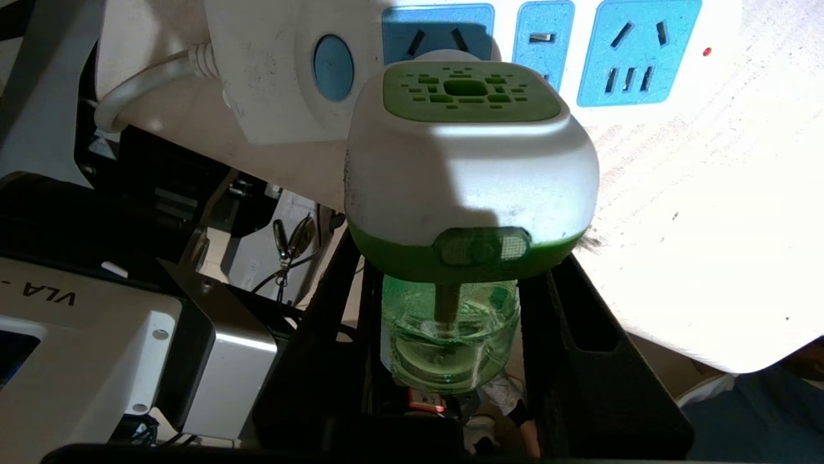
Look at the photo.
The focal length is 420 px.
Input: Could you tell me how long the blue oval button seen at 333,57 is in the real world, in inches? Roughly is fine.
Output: 1 in
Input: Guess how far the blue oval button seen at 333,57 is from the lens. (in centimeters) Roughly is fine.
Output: 16 cm
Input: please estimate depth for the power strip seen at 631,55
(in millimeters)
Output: 171 mm
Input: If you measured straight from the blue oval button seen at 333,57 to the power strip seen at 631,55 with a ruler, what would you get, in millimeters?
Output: 121 mm
